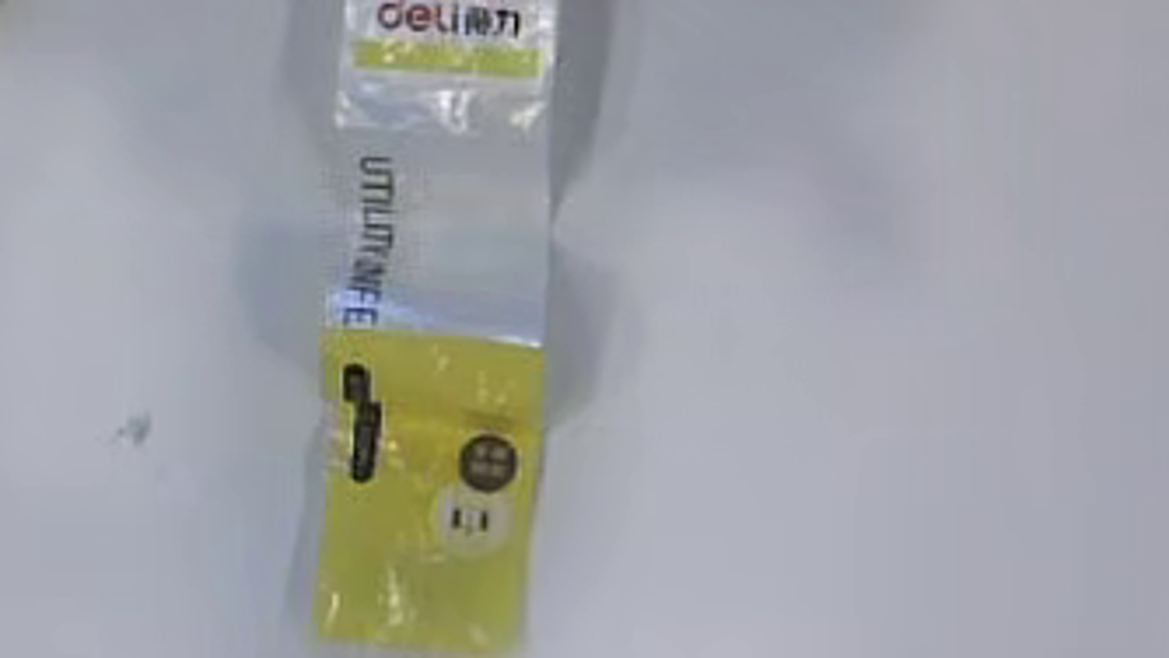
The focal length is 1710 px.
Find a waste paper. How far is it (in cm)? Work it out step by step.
Position in the image: (439, 327)
Endpoints: (346, 269), (546, 280)
Apparent size = sqrt((546 - 346)^2 + (280 - 269)^2) = 200 px
Physical size ≈ 3.6 cm
Depth = focal length * physical size / apparent size = 1710 * 3.6 / 200 = 30.8 cm
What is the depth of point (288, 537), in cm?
32.8
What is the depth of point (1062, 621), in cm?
31.5
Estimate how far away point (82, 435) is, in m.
0.330
